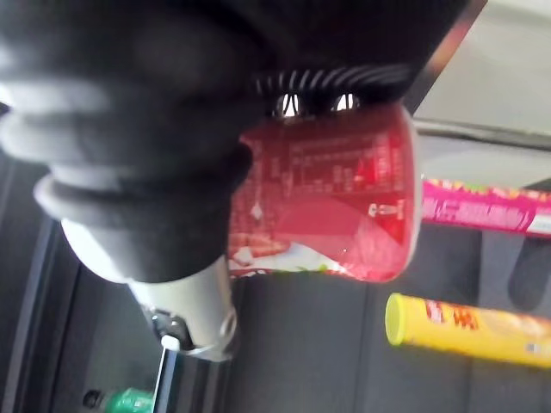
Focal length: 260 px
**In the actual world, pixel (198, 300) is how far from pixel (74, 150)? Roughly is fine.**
5 centimetres

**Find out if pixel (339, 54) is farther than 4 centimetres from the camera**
yes

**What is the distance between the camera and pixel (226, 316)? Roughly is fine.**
8 centimetres

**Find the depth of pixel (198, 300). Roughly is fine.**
7 centimetres

